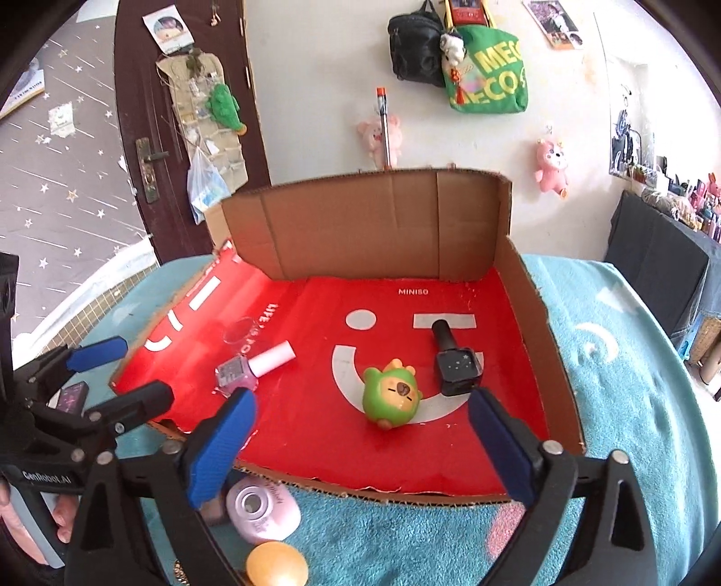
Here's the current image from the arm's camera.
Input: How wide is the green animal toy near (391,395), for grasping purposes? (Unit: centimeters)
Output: 4.0 cm
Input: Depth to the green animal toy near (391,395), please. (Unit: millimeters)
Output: 176 mm
